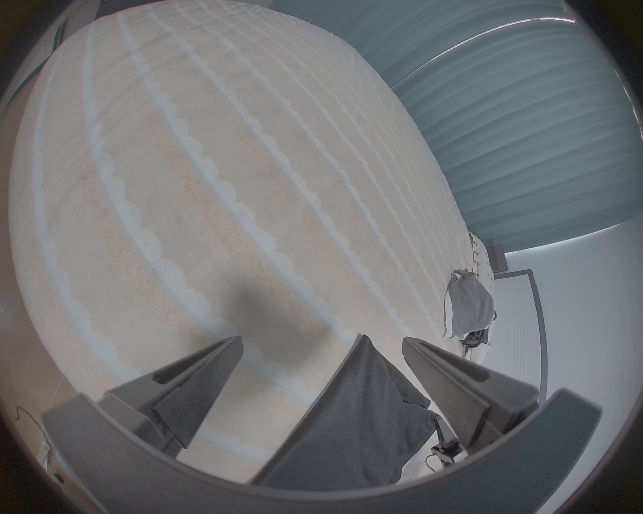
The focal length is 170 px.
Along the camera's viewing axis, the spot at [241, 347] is 3.6in out.
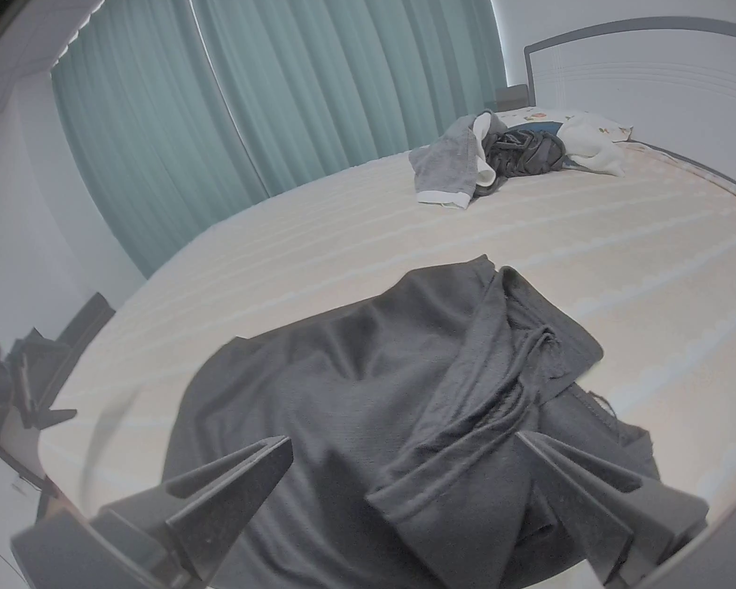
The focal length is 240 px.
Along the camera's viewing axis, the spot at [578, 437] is 3.1in out.
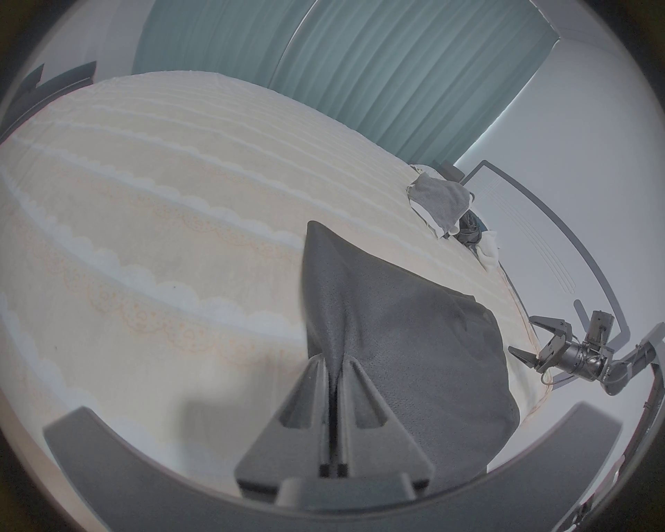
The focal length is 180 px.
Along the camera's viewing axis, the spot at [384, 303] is 5.8in out.
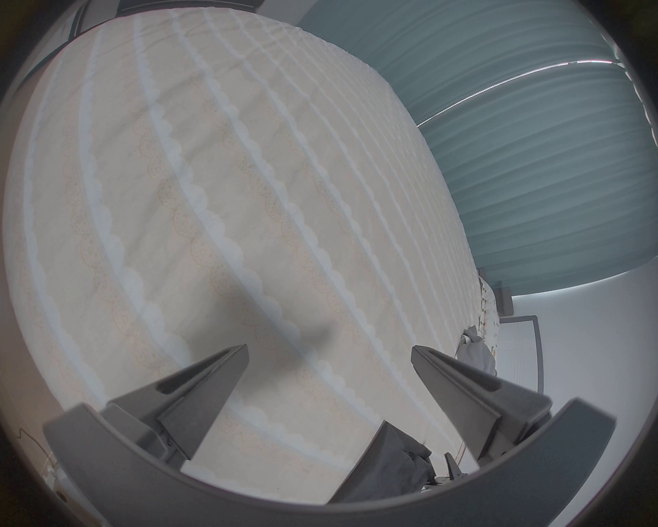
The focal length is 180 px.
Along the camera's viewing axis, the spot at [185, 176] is 4.6in out.
